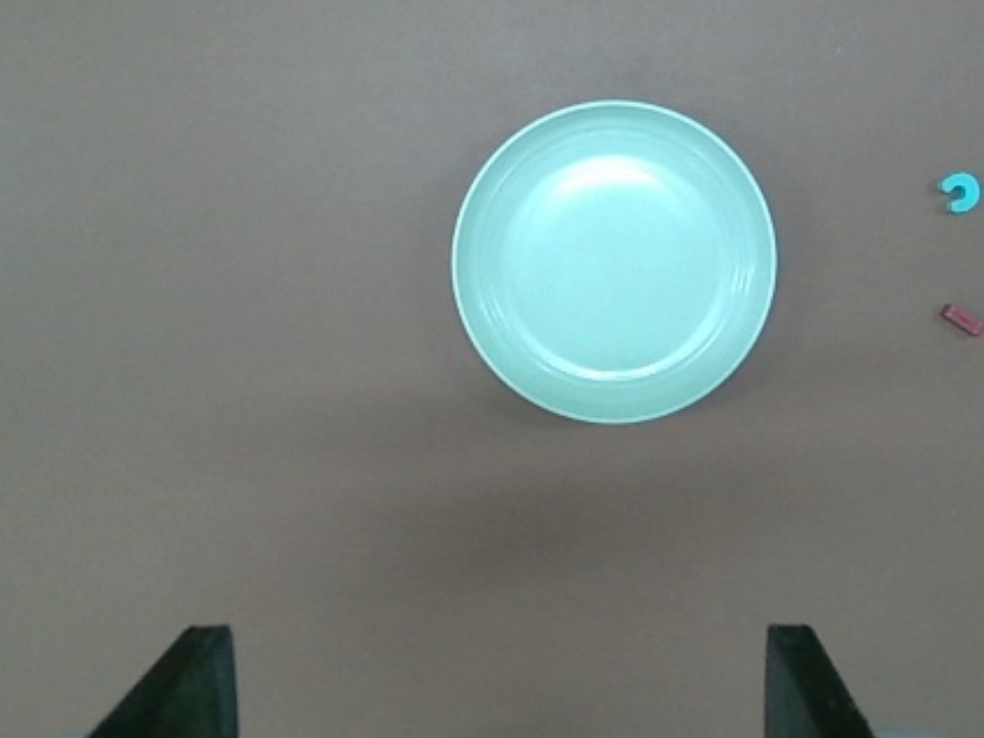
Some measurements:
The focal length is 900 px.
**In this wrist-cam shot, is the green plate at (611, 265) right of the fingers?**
Yep

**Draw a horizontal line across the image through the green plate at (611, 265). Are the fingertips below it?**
Yep.

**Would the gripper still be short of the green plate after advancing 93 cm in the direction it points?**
Nope

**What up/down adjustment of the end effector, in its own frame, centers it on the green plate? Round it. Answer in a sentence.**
Jog 5 cm up.

